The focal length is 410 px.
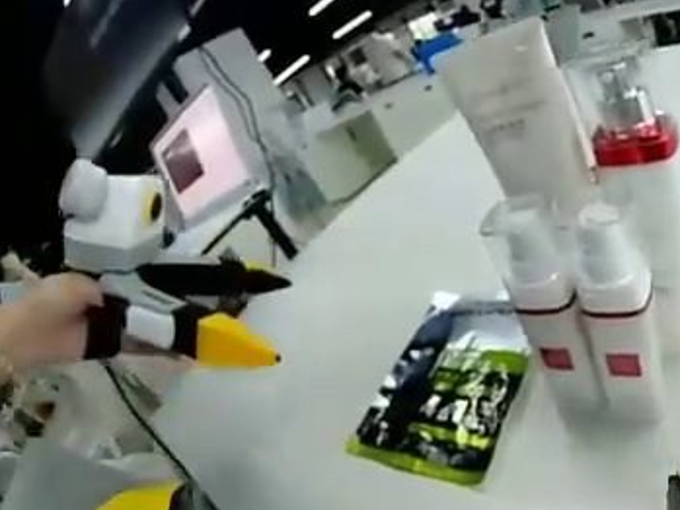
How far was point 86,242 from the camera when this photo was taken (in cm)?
25.1

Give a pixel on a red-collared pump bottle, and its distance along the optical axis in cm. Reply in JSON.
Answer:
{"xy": [643, 197], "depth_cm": 13.7}

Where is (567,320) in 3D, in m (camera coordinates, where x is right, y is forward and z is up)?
(0.093, 0.149, -0.026)

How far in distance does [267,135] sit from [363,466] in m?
4.096

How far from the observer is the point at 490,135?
0.611 feet

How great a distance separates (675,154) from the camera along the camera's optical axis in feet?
0.402

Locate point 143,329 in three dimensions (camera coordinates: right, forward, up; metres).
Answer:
(-0.122, 0.230, -0.041)

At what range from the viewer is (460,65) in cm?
17.7

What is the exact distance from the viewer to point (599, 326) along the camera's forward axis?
13.5 cm

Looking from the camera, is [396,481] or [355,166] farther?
[355,166]

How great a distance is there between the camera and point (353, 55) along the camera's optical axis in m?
4.909

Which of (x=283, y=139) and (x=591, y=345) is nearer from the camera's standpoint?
(x=591, y=345)

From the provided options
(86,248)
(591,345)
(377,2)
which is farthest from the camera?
(377,2)

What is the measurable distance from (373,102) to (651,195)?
10.529ft

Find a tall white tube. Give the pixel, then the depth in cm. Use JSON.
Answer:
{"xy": [517, 109], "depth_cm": 16.9}

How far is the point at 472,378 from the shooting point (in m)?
0.252

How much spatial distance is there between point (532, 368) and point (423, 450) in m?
0.086

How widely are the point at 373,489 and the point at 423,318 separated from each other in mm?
162

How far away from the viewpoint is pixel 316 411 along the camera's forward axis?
1.094 ft
